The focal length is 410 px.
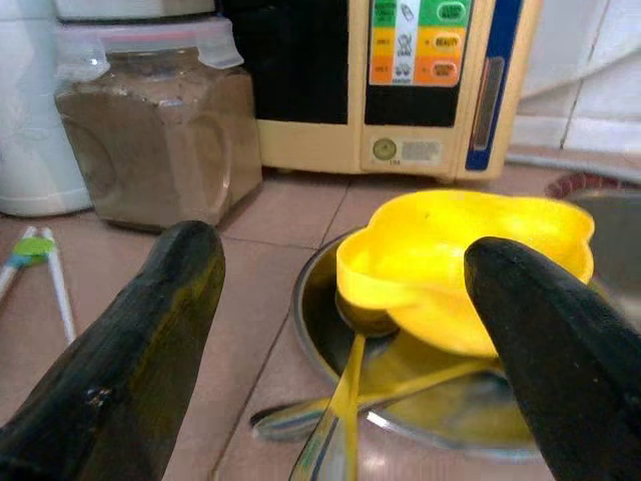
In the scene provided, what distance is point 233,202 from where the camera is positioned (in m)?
0.32

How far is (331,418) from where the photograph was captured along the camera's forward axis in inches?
6.42

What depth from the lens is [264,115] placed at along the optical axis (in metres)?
0.35

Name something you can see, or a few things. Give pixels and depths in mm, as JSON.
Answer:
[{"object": "yellow-handled spoon", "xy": [335, 422], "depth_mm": 161}]

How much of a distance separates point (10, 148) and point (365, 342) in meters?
0.30

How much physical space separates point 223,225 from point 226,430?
17.8cm

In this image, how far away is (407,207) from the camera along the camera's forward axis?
24.0 centimetres

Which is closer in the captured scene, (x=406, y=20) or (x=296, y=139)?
(x=406, y=20)

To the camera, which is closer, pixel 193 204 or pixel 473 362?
pixel 473 362

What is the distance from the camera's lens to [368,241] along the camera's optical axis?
21.4 cm

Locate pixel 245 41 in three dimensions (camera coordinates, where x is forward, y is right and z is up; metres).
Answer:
(0.318, -0.061, 0.156)

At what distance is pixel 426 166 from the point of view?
340 mm

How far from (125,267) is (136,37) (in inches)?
5.86

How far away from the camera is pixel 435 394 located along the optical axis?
17.6 centimetres

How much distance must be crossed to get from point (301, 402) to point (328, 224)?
162 millimetres

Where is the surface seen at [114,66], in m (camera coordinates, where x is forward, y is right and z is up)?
(0.247, -0.128, 0.106)

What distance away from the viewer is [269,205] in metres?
0.35

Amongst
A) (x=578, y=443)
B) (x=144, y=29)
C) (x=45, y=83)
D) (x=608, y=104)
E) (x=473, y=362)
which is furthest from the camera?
(x=608, y=104)
